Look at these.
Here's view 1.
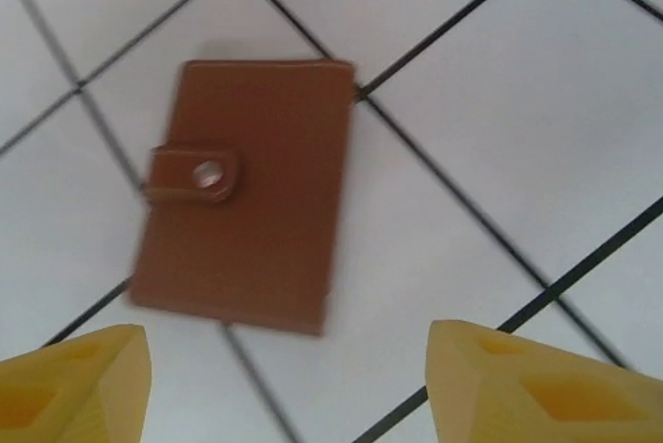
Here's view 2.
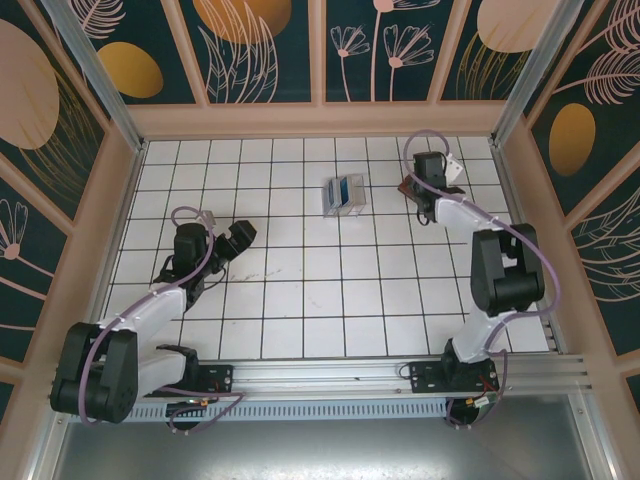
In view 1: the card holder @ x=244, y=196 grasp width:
76 millimeters
